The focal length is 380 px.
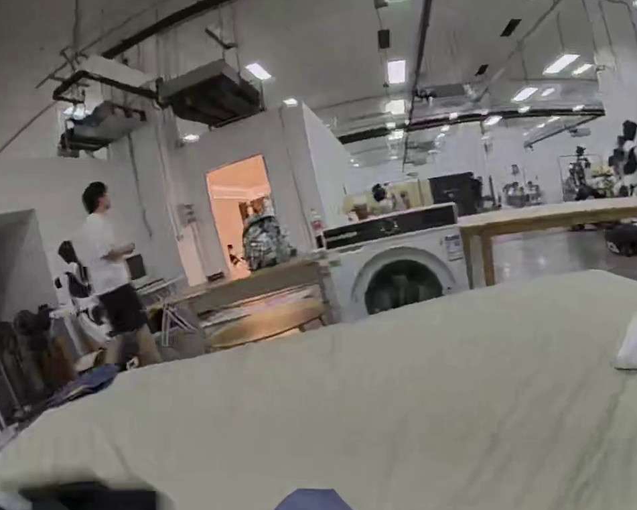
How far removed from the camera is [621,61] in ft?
15.194

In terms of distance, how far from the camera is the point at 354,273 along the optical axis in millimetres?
1675

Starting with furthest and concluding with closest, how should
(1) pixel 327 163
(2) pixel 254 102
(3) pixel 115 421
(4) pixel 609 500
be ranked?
(1) pixel 327 163 > (2) pixel 254 102 > (3) pixel 115 421 > (4) pixel 609 500

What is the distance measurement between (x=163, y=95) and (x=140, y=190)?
5.717ft

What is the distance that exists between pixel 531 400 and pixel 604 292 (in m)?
0.559

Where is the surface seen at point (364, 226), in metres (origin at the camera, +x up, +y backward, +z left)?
(0.121, -1.640, -0.190)

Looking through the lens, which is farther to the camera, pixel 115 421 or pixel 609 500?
pixel 115 421

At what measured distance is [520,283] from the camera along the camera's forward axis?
105.3 centimetres

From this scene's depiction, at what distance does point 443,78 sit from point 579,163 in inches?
167.40

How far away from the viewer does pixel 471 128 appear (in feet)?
25.867

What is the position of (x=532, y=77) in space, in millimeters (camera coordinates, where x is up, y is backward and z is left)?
(4275, -7174, -4319)

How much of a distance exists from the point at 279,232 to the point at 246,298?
0.370 meters

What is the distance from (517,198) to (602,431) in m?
8.480

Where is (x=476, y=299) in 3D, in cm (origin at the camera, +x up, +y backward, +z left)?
(-11.5, -99.8, -43.9)

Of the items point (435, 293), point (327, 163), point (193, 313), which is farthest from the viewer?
point (327, 163)

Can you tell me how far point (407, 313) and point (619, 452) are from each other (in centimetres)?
77.4

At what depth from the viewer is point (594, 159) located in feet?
17.968

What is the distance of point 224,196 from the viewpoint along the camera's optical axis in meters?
7.376

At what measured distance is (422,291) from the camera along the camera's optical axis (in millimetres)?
1660

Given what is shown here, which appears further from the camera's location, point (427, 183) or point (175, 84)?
point (427, 183)

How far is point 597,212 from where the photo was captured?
1.417 meters

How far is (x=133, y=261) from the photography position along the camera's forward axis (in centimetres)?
585.0

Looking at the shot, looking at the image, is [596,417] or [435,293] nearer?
[596,417]
